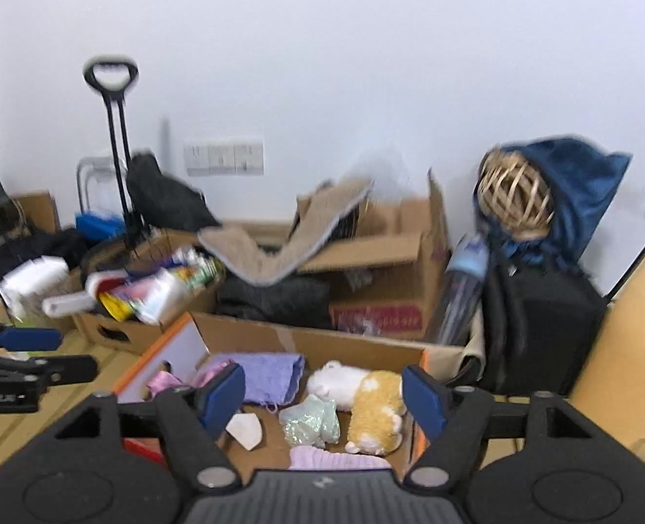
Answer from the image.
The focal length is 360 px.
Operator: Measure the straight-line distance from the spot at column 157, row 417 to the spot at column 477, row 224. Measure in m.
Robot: 0.848
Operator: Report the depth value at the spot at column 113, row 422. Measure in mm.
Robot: 68
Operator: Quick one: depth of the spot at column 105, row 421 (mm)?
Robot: 68
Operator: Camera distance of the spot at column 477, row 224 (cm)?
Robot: 80.8
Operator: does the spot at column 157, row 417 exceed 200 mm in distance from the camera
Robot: Nope.
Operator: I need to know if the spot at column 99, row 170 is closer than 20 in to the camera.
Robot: Nope.
